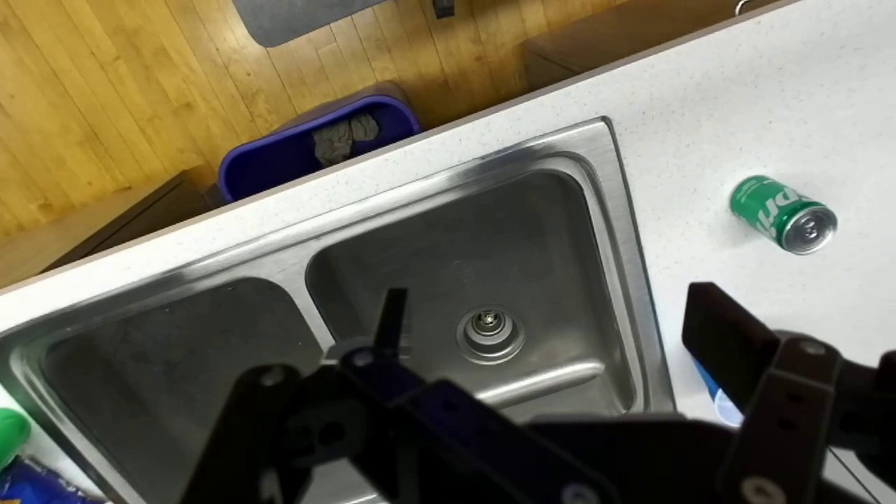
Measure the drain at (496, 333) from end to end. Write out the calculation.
Real size ≈ 10.5 cm
Edge pixels: (457, 340), (522, 329)
Apparent size = √((522 − 457)² + (340 − 329)²) = 66 px
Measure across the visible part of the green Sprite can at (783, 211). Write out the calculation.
Real size ≈ 5.7 cm
Edge pixels: (770, 239), (794, 190)
Apparent size = √((794 − 770)² + (239 − 190)²) = 55 px
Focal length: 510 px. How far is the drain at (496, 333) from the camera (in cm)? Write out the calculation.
Depth = focal length × real size ÷ apparent size = 510 × 10.5 ÷ 66 = 81.1 cm
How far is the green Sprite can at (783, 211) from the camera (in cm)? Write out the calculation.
Depth = focal length × real size ÷ apparent size = 510 × 5.7 ÷ 55 = 52.9 cm
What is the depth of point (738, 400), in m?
0.134
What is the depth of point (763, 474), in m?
0.074
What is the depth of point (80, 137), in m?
1.439
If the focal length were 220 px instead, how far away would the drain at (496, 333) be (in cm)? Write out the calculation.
Depth = focal length × real size ÷ apparent size = 220 × 10.5 ÷ 66 = 35.0 cm
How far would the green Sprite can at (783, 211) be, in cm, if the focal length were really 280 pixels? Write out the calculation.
Depth = focal length × real size ÷ apparent size = 280 × 5.7 ÷ 55 = 29.0 cm
